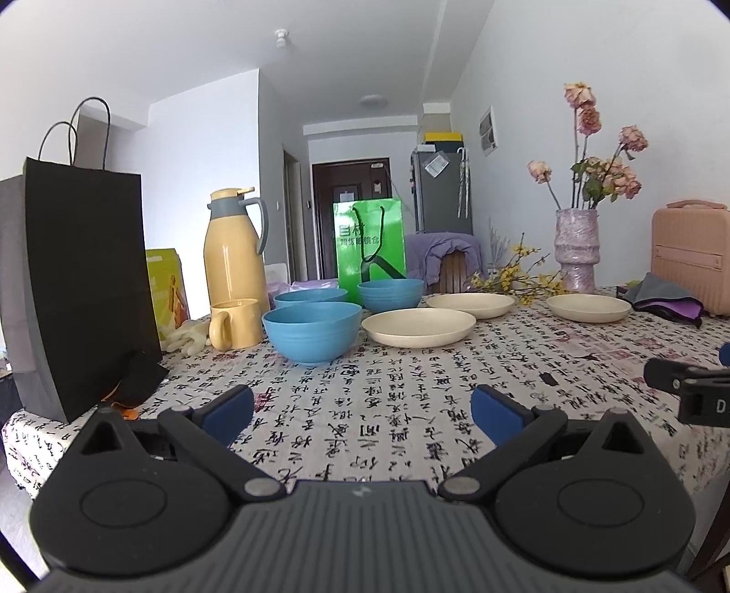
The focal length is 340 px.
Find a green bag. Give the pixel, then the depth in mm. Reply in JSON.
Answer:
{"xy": [371, 241], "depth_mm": 838}

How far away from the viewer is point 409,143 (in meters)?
4.692

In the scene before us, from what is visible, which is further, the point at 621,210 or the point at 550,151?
the point at 550,151

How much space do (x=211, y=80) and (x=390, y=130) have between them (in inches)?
107.83

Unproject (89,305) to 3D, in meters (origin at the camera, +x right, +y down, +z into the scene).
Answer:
(-0.371, 0.002, 0.352)

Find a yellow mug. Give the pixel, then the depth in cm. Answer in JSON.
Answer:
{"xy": [235, 324], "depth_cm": 57.1}

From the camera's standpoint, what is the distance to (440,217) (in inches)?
130.11

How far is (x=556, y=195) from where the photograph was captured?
1474 millimetres

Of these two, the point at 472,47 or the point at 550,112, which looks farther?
the point at 472,47

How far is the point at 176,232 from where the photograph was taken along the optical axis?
2.967 meters

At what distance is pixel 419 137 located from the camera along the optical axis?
446.8 cm

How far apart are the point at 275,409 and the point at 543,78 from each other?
1.892 meters

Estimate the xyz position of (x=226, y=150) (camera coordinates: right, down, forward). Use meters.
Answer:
(-1.292, -1.439, 2.794)

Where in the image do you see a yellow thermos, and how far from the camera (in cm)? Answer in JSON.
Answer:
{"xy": [235, 246], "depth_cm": 68.8}

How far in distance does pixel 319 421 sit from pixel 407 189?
489.8 centimetres

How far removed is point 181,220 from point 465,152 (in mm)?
2899

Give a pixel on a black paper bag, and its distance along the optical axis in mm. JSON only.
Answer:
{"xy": [82, 283], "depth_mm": 338}

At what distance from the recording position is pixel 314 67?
2.763 meters

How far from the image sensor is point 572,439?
0.080 metres

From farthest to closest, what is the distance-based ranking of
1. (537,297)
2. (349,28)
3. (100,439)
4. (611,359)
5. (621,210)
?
(349,28), (621,210), (537,297), (611,359), (100,439)

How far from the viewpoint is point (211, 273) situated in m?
0.697
